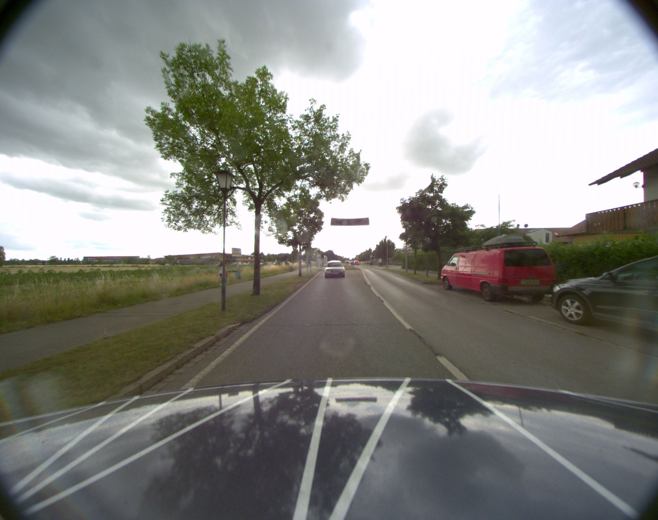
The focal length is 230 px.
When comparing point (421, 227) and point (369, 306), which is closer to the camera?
point (369, 306)

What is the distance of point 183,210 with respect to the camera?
32.0ft

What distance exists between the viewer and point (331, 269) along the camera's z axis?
67.2 ft

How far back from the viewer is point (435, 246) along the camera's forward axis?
1500 centimetres

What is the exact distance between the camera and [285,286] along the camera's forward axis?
1458 cm

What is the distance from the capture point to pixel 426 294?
36.7 ft

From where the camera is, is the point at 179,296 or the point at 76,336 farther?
the point at 179,296

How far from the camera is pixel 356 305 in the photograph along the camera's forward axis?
335 inches

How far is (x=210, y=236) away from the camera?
11.9 meters

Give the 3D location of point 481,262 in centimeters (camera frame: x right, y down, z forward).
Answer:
(570, -1, 873)

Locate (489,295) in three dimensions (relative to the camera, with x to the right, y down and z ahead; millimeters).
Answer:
(5535, 1135, 8036)

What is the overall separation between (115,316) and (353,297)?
850 centimetres

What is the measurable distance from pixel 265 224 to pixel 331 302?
6.23 meters

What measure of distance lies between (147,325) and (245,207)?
7353mm

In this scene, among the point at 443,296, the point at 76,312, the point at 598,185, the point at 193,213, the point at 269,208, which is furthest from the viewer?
the point at 598,185

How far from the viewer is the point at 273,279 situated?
68.3 feet

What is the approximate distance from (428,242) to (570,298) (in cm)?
1016

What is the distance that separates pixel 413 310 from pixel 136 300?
425 inches

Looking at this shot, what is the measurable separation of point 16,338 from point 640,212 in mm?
23035

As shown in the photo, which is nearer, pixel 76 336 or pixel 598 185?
pixel 76 336

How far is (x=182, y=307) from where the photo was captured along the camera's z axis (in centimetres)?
878

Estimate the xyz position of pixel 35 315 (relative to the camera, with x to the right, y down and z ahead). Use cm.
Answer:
(-816, 145, 638)

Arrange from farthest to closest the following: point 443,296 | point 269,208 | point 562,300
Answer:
1. point 269,208
2. point 443,296
3. point 562,300
